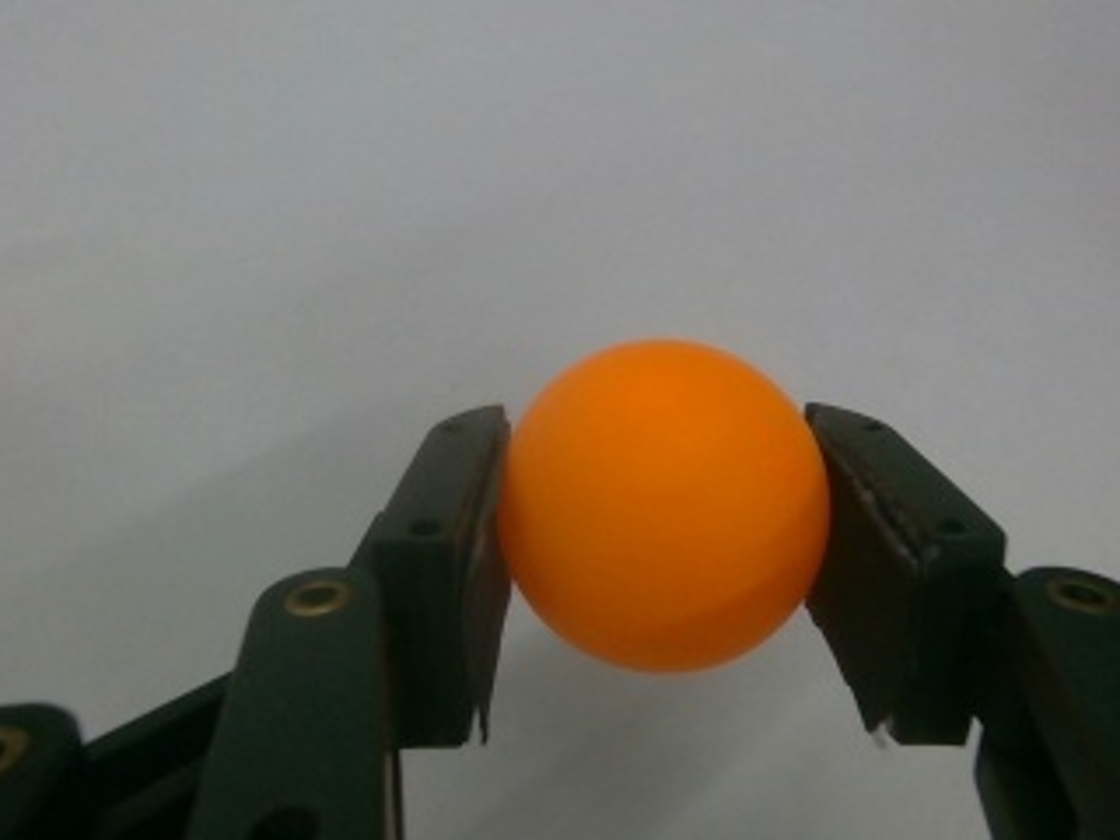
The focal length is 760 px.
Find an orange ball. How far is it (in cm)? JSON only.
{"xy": [666, 481], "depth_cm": 7.6}
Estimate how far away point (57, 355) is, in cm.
16.0
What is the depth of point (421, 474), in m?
0.083
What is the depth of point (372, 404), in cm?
16.7
